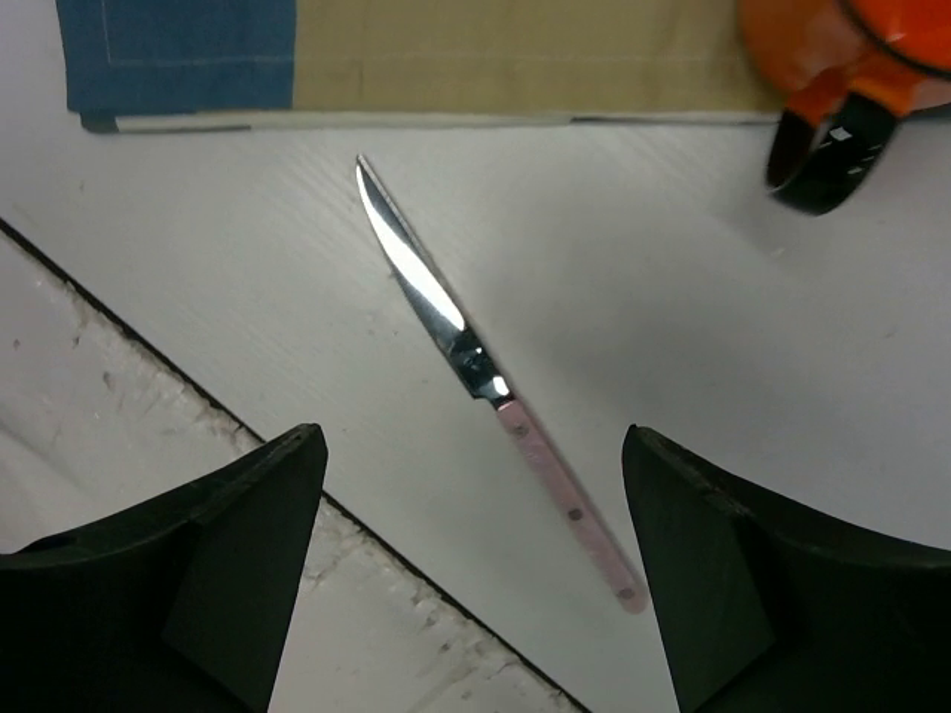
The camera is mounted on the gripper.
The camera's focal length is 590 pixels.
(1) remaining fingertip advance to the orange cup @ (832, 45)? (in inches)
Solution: 2.8 in
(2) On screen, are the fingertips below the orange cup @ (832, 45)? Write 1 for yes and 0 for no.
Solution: 1
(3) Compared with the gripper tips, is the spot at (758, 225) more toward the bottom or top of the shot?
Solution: Top
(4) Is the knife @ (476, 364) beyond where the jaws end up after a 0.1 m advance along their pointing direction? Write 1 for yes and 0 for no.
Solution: 0
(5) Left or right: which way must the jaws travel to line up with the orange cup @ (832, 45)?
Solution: Right
